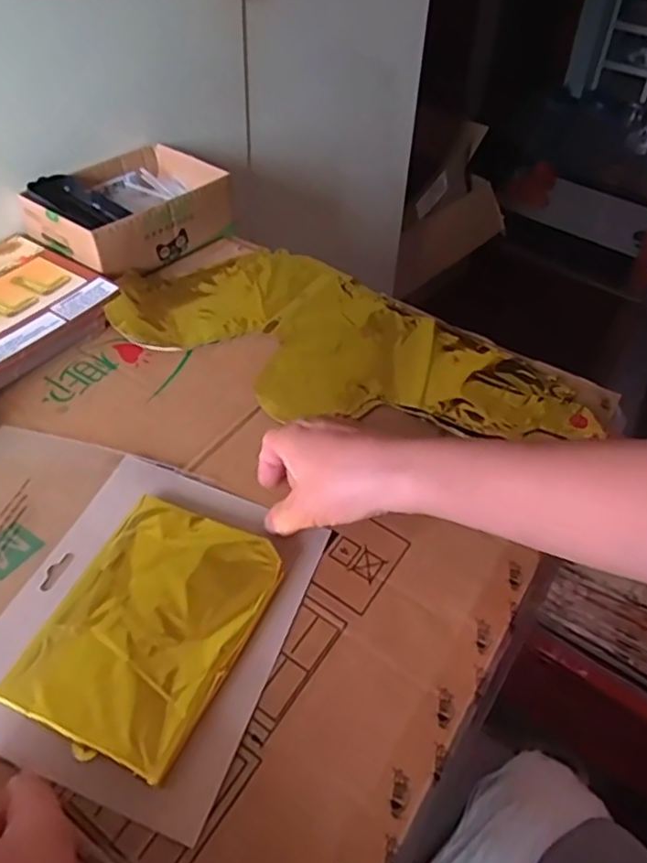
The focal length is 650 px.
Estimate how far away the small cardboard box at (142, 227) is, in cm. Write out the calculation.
Endpoints: (36, 241), (229, 174)
Actual size: about 21.9 cm
Apparent size = sqrt((229 - 36)^2 + (241 - 174)^2) = 204 px
Depth = focal length * actual size / apparent size = 650 * 21.9 / 204 = 69.8 cm
